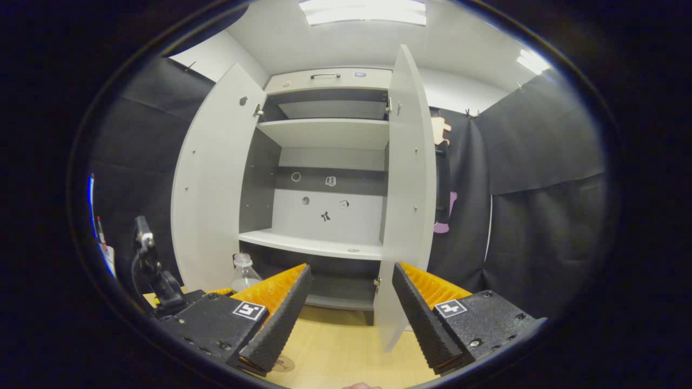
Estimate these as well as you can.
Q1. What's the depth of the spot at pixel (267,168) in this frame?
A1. Approx. 66.3 centimetres

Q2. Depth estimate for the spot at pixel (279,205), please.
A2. Approx. 75.8 centimetres

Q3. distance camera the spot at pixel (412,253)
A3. Approx. 21.6 centimetres

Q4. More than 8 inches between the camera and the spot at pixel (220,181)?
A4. Yes

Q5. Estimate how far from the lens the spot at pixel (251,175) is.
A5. Approx. 54.4 centimetres

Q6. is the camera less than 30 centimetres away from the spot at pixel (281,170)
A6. No

